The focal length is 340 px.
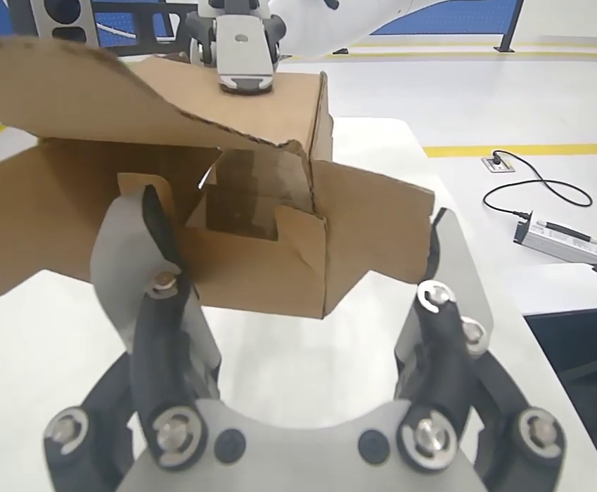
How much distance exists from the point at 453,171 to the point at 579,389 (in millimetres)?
1159

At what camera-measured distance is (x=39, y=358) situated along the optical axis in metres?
0.31

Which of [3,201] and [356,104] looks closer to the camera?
[3,201]

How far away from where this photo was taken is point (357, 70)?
248.4cm

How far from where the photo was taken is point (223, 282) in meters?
0.14

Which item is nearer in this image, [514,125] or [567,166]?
[567,166]

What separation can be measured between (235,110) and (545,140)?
213.5 centimetres

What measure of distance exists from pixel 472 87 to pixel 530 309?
2.14 m

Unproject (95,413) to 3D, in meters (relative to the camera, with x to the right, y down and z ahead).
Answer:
(-0.046, 0.038, 0.079)

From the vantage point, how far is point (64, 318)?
340 mm

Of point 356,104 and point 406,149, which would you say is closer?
point 406,149

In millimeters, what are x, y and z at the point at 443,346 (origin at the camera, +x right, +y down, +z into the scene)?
(33, 23, 78)

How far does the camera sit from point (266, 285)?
13.6cm

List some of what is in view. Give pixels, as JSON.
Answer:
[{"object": "carton", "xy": [257, 128]}, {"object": "cable", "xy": [524, 215]}]

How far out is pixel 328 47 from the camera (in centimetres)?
30.5

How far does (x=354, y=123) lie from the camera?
63.9cm

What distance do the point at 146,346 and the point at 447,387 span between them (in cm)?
6.5

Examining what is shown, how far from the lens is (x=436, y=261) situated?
102mm
